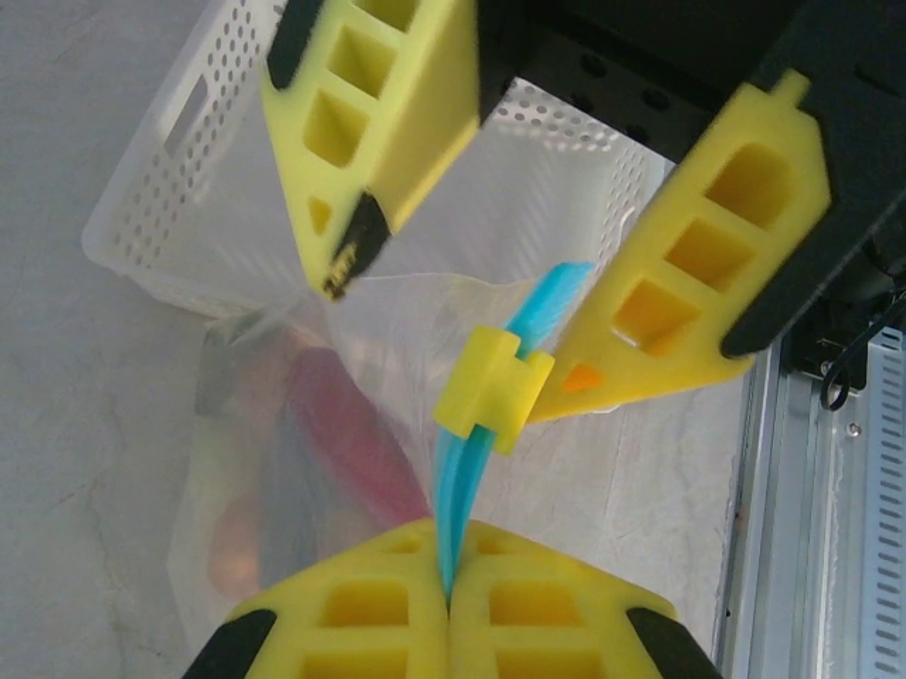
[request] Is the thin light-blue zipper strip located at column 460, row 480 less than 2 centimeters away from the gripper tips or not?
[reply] no
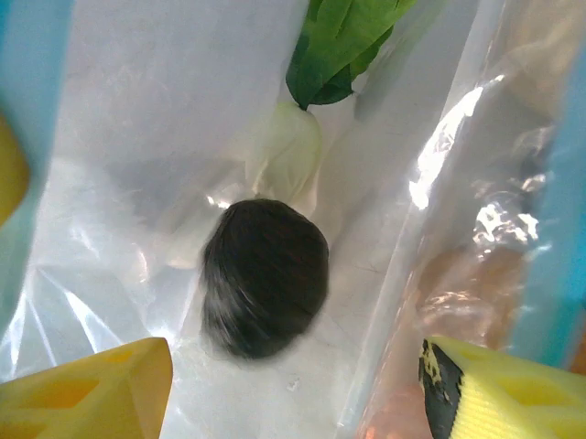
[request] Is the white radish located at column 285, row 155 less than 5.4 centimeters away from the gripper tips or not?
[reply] no
